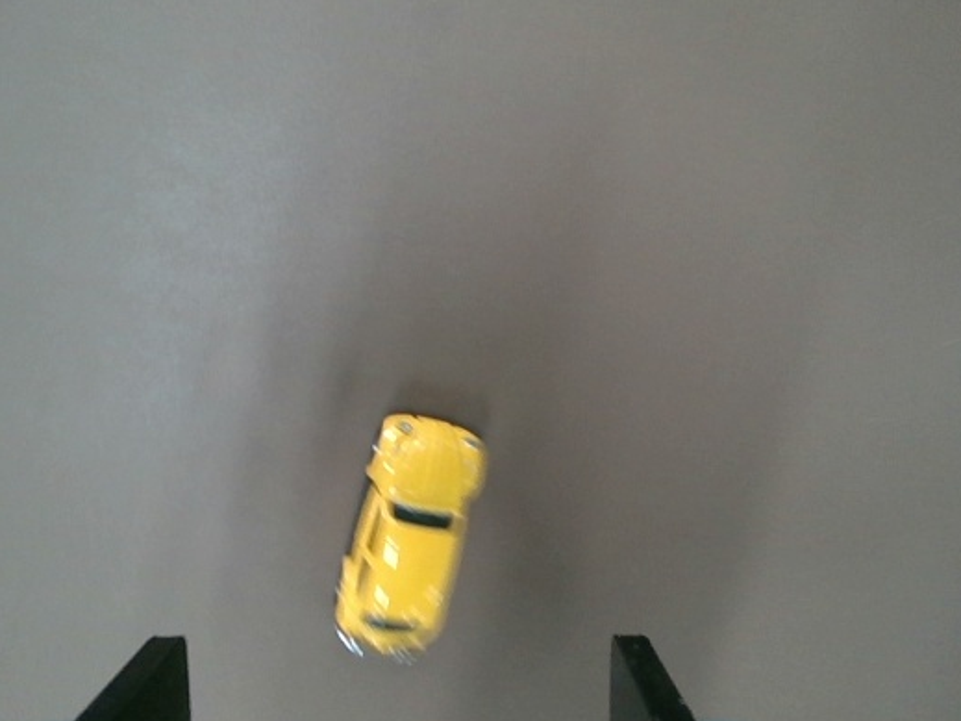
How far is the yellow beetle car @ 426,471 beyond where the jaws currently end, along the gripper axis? 13.4 centimeters
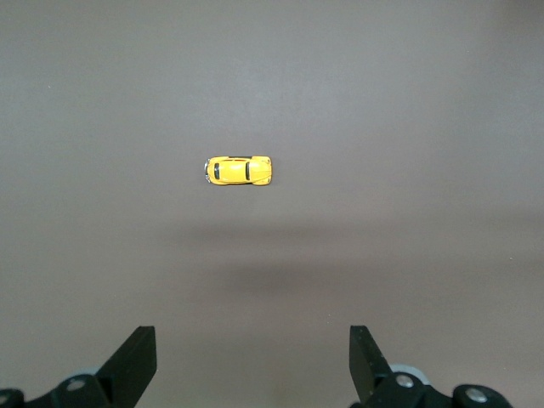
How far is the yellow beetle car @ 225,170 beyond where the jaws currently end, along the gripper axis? 36.9 centimeters
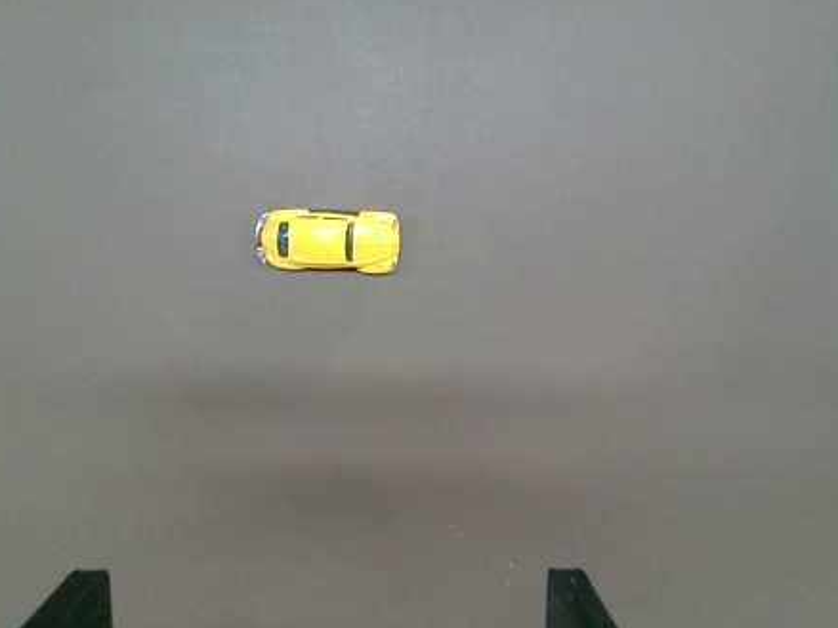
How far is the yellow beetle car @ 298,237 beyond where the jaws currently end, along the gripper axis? 39.2 centimeters
